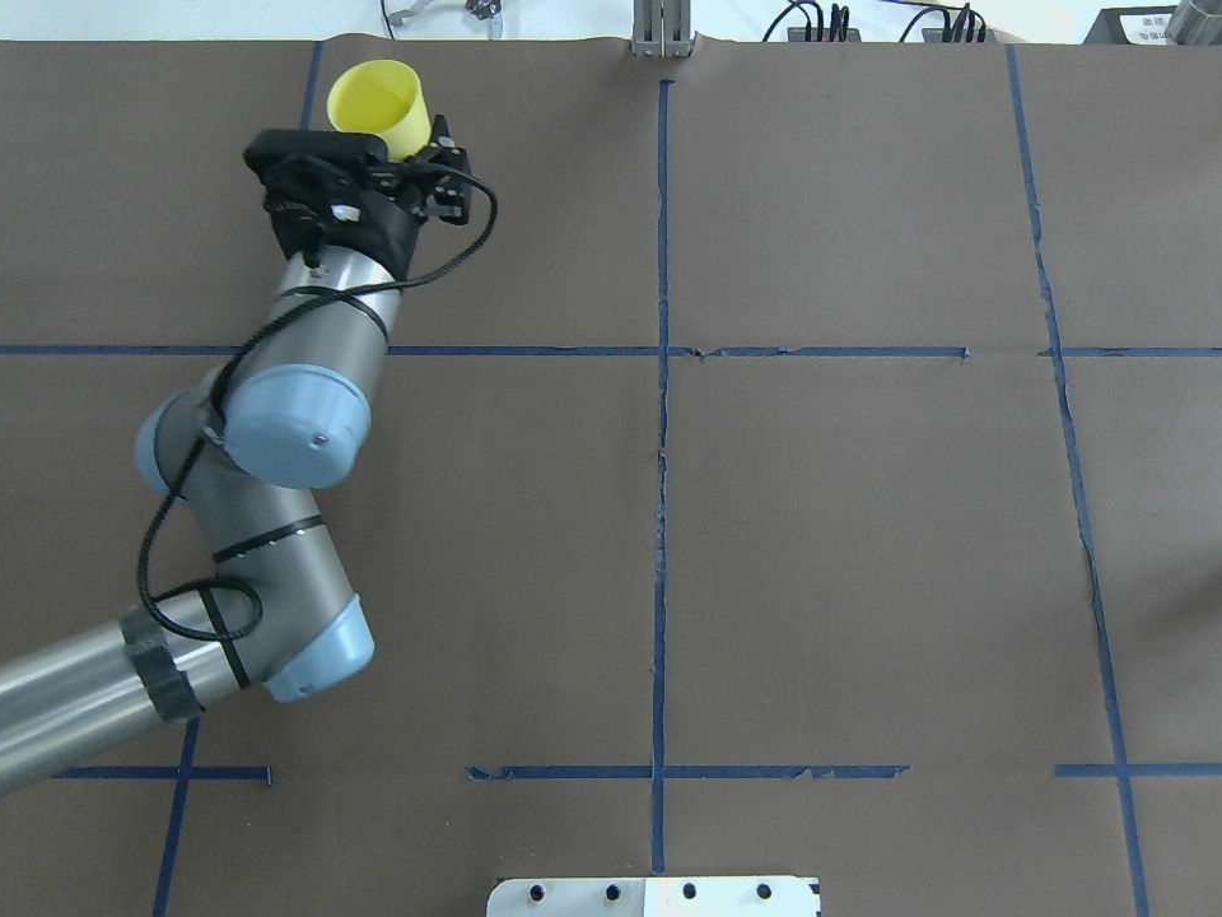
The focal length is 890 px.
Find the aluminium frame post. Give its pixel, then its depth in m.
(661, 28), 0.992 m
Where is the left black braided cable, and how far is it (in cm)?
(204, 437), 57.7 cm
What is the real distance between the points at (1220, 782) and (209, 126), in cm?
119.8
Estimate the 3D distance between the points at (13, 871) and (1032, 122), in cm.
121.0
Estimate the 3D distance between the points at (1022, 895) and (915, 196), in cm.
68.6
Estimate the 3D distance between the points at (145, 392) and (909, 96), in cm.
87.4
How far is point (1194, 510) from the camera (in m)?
0.842
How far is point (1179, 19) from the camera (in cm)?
109.4
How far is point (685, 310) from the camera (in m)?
0.919
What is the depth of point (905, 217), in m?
0.955
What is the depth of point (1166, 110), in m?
1.010
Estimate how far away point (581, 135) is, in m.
0.989
